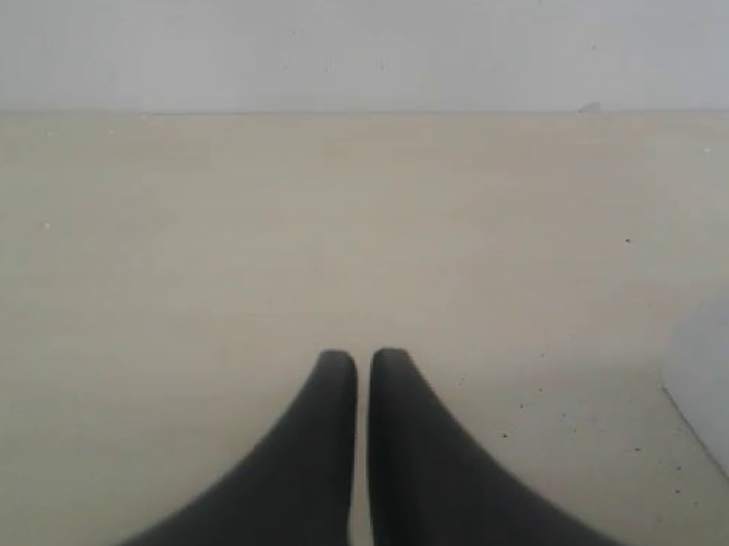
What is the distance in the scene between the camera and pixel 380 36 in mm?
675

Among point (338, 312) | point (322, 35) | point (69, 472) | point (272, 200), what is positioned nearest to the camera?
point (69, 472)

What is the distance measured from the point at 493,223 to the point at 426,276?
9.5 centimetres

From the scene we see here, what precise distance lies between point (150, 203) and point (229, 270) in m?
0.115

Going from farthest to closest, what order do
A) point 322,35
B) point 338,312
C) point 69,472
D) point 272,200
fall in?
point 322,35
point 272,200
point 338,312
point 69,472

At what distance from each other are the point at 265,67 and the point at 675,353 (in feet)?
1.493

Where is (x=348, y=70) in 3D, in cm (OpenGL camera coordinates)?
(-1.6, 20.1, -69.2)

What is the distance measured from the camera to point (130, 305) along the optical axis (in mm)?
452

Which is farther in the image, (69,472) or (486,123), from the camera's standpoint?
(486,123)

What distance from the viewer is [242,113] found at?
2.323 ft

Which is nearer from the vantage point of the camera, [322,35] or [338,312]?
[338,312]

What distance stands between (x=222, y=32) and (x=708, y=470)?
0.535m

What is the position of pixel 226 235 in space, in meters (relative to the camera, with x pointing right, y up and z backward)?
(-0.103, 0.028, -0.522)

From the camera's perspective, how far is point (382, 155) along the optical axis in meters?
0.643

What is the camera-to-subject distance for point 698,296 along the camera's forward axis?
482 mm

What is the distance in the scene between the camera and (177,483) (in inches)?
13.58

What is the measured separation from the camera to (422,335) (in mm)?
438

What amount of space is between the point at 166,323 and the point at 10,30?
0.375m

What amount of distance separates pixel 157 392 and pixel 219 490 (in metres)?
0.338

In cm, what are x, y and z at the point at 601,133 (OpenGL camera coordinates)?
(23.7, 14.0, -70.3)

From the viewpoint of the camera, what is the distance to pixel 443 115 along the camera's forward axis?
0.729 meters

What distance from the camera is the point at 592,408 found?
39.5 cm

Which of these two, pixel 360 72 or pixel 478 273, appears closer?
pixel 478 273
